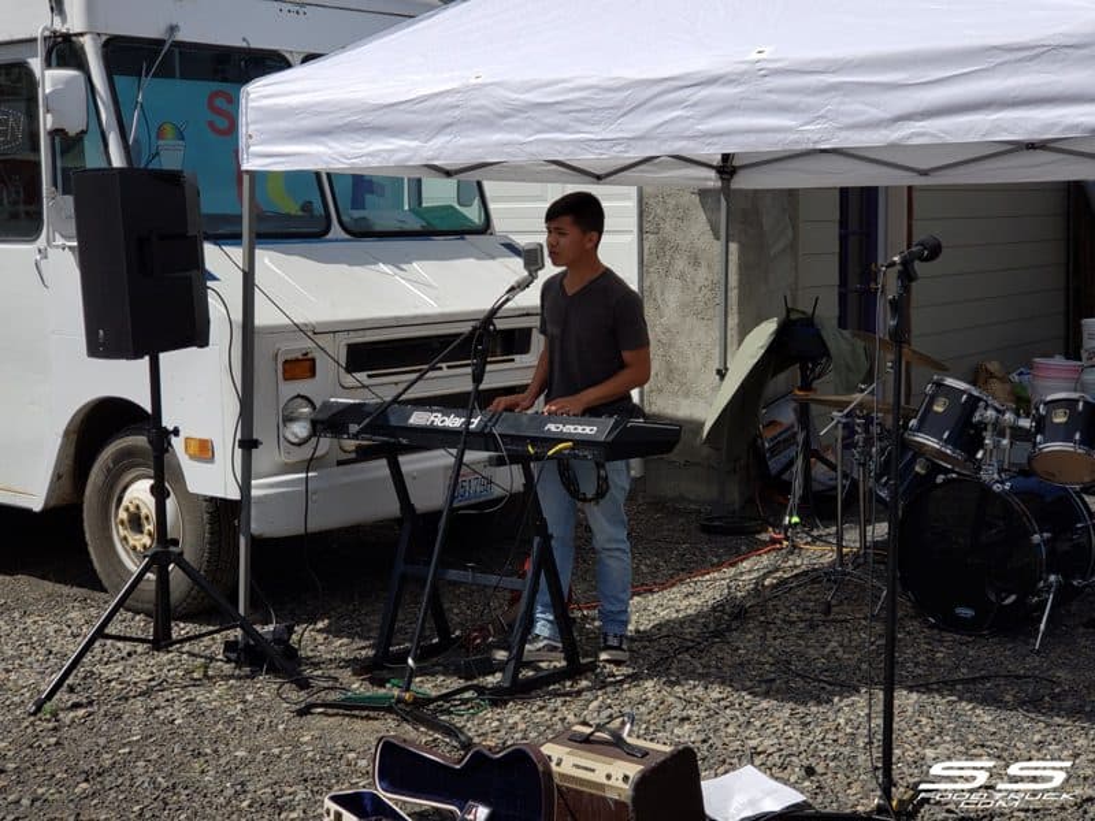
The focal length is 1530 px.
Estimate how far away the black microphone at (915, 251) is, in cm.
441.4
